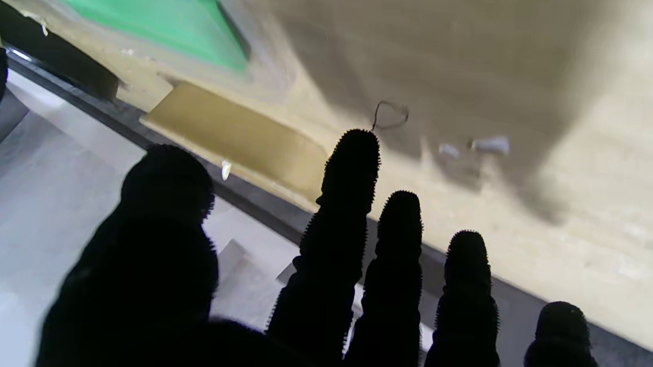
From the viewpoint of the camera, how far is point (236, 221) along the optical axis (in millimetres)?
605

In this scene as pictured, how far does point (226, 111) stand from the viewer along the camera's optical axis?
25.7 cm

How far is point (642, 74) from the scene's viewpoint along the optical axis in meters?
0.060

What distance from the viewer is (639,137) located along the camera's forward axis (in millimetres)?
74

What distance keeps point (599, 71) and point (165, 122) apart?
0.911ft

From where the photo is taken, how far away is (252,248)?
57.7 centimetres

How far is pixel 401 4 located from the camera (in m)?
0.077

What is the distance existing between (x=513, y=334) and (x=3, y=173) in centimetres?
106.5

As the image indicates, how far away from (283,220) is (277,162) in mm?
361

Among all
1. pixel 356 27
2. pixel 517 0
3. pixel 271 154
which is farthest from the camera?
pixel 271 154

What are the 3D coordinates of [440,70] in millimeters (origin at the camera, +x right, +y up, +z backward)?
(33, 33, -91)

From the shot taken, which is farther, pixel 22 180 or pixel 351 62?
pixel 22 180

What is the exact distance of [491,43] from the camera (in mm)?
73

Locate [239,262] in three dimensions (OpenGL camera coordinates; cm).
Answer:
(-15.0, -13.6, -57.1)

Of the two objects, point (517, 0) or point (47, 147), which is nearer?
point (517, 0)

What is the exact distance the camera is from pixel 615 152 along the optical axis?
0.274ft

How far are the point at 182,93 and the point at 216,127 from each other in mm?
49
